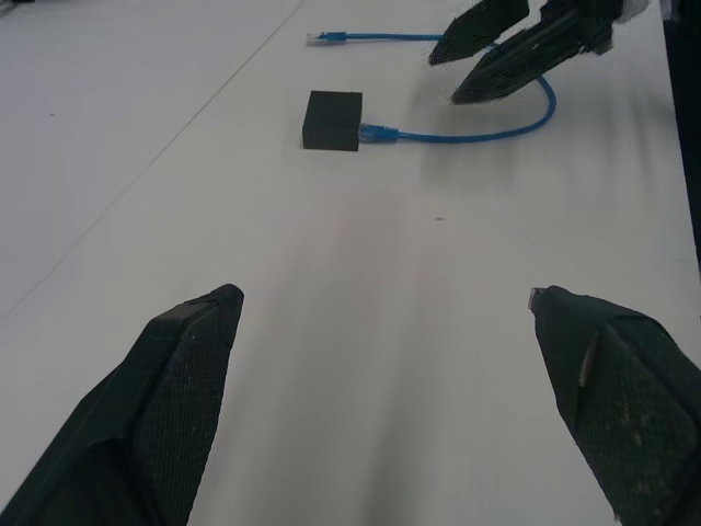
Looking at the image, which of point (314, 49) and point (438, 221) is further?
point (314, 49)

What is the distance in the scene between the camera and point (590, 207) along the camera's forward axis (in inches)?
11.72

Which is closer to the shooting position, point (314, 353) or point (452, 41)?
point (314, 353)

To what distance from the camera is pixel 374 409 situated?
0.215 meters

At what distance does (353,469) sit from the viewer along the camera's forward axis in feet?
0.648

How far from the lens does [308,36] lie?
43.6 centimetres

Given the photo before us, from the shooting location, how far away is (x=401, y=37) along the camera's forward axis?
1.392 ft

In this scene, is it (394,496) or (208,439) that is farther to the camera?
(394,496)

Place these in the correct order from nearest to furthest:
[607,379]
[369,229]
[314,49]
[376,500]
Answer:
[607,379], [376,500], [369,229], [314,49]

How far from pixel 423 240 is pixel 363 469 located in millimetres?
145

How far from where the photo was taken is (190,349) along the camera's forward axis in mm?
73

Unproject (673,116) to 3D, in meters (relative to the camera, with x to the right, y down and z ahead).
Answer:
(0.270, -0.127, 0.359)

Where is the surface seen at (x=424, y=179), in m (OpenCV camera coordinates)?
(0.052, -0.063, 0.313)

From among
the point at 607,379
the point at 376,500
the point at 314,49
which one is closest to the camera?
the point at 607,379

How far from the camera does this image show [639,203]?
0.991 feet

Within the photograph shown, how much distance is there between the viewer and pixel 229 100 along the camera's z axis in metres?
0.375

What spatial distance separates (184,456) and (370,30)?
0.463 metres

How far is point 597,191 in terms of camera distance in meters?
0.307

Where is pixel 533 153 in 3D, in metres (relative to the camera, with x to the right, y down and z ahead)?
(0.137, -0.086, 0.327)

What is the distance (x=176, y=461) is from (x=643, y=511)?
0.237 ft

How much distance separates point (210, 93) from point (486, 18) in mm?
237

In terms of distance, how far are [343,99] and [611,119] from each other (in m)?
0.223

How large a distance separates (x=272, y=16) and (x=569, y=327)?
1.608ft
